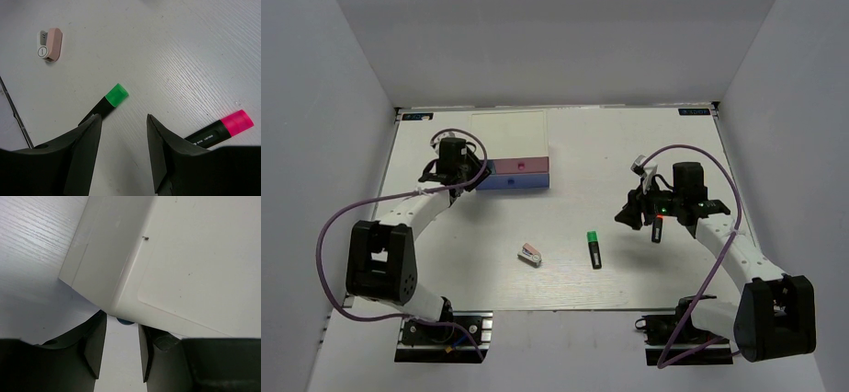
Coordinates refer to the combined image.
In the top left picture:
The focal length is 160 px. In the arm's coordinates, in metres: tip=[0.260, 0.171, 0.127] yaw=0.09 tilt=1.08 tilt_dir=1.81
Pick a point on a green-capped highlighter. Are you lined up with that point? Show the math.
Green-capped highlighter: pixel (116, 94)
Spot straight below the gripper: (144, 122)
Offset right in the picture ≈ -0.044 m
Offset up in the picture ≈ 0.044 m
Picture right, in the arm's axes = (cos(yaw), sin(yaw)) = (cos(0.09), sin(0.09)) = (0.996, 0.090)
Picture up, in the arm's axes = (-sin(yaw), cos(yaw)) = (-0.090, 0.996)
Move = offset right × picture right + offset up × picture up = -0.044 × (0.996, 0.090) + 0.044 × (-0.090, 0.996) = (-0.048, 0.040) m
Target = tip + move = (0.260, 0.171) + (-0.048, 0.040) = (0.212, 0.211) m
Length of the move = √((-0.048)² + 0.040²) = 0.062 m
Lined up (within 0.02 m)? 0.062 ≥ 0.02, so no
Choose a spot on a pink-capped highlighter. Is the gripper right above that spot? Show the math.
Pink-capped highlighter: pixel (222, 129)
Spot straight below the gripper: (144, 122)
Offset right in the picture ≈ 0.108 m
Offset up in the picture ≈ -0.011 m
Picture right, in the arm's axes = (cos(yaw), sin(yaw)) = (cos(0.09), sin(0.09)) = (0.996, 0.090)
Picture up, in the arm's axes = (-sin(yaw), cos(yaw)) = (-0.090, 0.996)
Move = offset right × picture right + offset up × picture up = 0.108 × (0.996, 0.090) + (-0.011) × (-0.090, 0.996) = (0.109, -0.001) m
Target = tip + move = (0.260, 0.171) + (0.109, -0.001) = (0.369, 0.170) m
Length of the move = √(0.109² + (-0.001)²) = 0.109 m
Lined up (within 0.02 m)? 0.109 ≥ 0.02, so no
